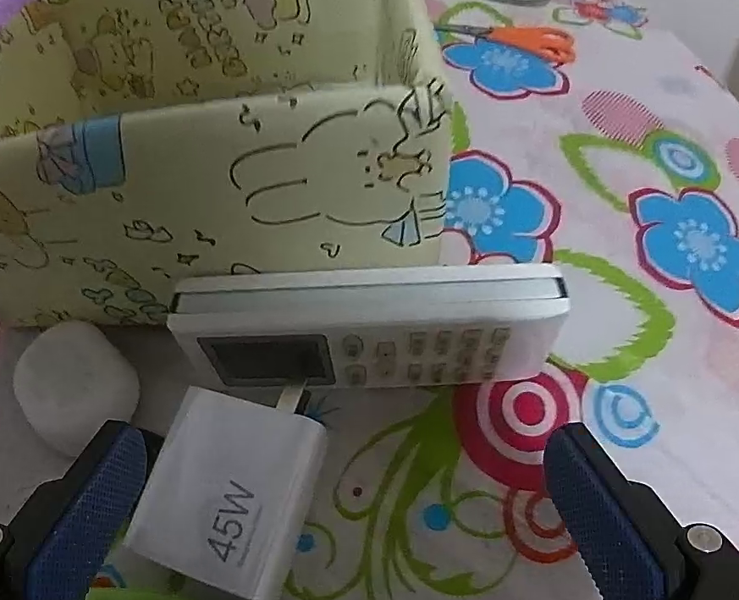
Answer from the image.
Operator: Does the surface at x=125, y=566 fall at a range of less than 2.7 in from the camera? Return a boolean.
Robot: False
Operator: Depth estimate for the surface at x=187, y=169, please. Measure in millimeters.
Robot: It's 127 mm away.
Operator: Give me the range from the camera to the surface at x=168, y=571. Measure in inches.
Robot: Maybe 5.6 in.
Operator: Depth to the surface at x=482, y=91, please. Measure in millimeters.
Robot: Its depth is about 283 mm.
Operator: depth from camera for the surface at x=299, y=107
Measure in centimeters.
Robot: 11.6 cm or so.
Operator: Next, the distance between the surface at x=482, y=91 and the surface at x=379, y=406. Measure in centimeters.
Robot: 20.0 cm or so.
